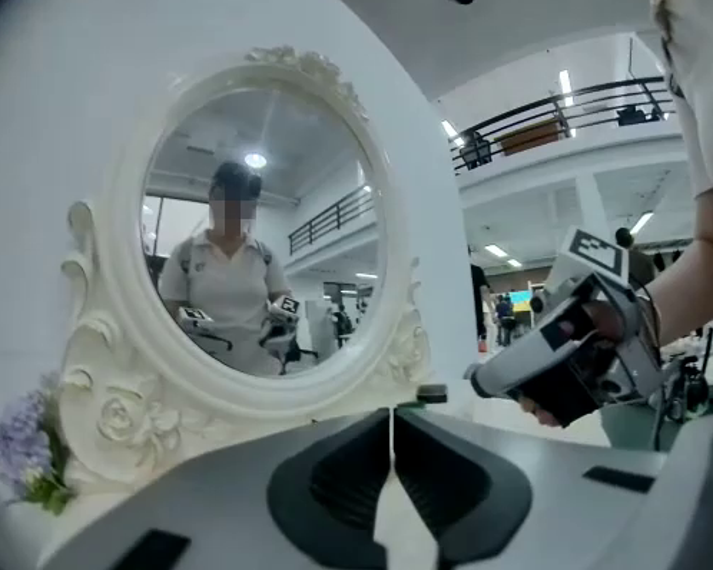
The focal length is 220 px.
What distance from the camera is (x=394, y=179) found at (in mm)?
506

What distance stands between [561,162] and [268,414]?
3223mm

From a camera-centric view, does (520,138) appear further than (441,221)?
Yes

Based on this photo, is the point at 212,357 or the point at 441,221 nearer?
the point at 212,357

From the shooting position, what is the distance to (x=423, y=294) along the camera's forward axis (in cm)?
54.3

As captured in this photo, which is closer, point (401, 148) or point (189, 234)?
point (189, 234)

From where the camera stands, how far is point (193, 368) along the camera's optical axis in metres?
0.207

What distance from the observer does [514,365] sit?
11.7cm

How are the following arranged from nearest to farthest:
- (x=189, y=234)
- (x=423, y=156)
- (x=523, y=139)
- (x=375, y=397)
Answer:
(x=189, y=234) → (x=375, y=397) → (x=423, y=156) → (x=523, y=139)

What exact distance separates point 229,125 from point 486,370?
19.20 inches

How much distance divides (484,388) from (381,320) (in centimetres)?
29.8

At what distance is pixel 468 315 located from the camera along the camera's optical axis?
0.795 m

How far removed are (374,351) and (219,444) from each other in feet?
0.909

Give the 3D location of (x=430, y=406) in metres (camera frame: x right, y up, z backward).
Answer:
(0.135, -0.229, -0.354)

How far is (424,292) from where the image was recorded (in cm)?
55.2

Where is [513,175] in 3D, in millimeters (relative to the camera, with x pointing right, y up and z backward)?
(1887, 1413, -2120)

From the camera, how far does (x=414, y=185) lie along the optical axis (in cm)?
61.8

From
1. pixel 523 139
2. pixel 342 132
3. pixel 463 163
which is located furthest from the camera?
pixel 463 163

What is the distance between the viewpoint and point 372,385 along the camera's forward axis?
38.0 centimetres

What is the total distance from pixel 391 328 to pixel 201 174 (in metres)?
0.420

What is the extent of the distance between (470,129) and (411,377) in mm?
3779

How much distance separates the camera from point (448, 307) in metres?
0.656

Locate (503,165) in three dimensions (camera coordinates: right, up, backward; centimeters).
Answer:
(178.9, 156.0, -217.5)
